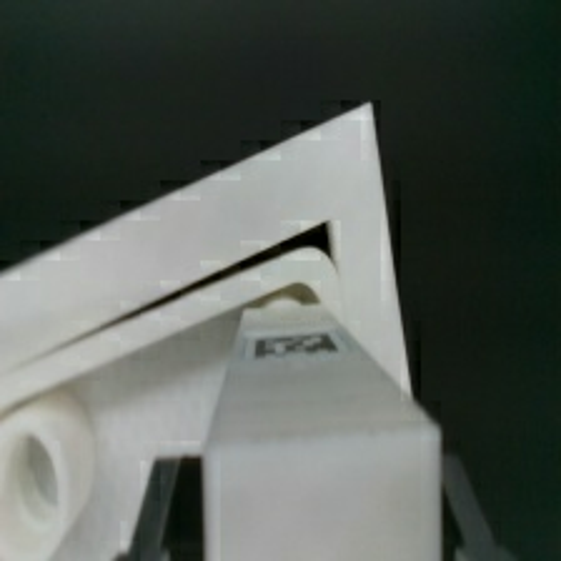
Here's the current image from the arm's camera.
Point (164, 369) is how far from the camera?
roughly 176 millimeters
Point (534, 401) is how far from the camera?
roughly 174 millimeters
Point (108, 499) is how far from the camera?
roughly 179 millimeters
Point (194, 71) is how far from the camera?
roughly 171 millimeters
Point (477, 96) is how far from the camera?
roughly 169 millimeters
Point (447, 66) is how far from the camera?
roughly 169 millimeters
